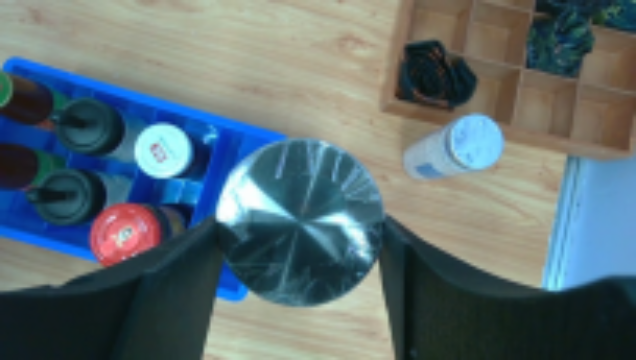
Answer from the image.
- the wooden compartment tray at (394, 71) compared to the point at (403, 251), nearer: the point at (403, 251)
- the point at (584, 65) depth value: 0.44 m
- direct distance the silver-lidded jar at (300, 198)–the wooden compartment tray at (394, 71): 0.37 m
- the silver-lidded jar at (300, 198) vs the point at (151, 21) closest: the silver-lidded jar at (300, 198)
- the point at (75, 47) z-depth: 0.46 m
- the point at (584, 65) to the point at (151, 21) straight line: 0.62 m
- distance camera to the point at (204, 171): 0.42 m
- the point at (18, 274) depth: 0.43 m
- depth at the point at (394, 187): 0.47 m
